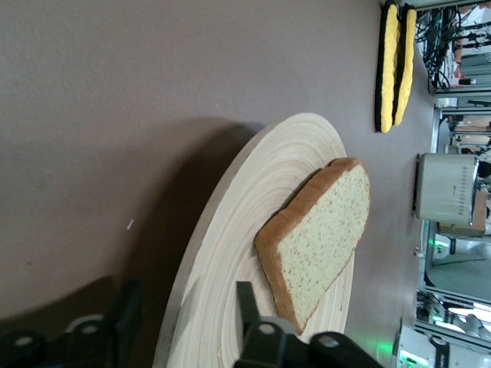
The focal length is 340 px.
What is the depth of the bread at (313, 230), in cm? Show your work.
Physical size ≈ 13.9 cm
Edge pixels: (273, 293), (359, 161)
Size in pixels = sqrt((359 - 273)^2 + (293 - 161)^2) = 158 px
Depth = focal length * physical size / size in pixels = 340 * 13.9 / 158 = 29.9 cm
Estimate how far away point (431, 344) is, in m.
1.112
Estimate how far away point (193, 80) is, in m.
0.202
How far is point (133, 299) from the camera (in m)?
0.148
